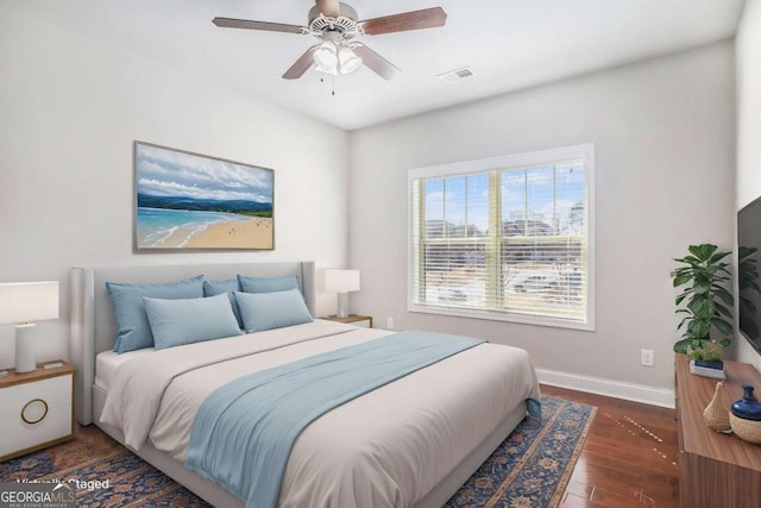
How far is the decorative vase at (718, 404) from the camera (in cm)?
154.7
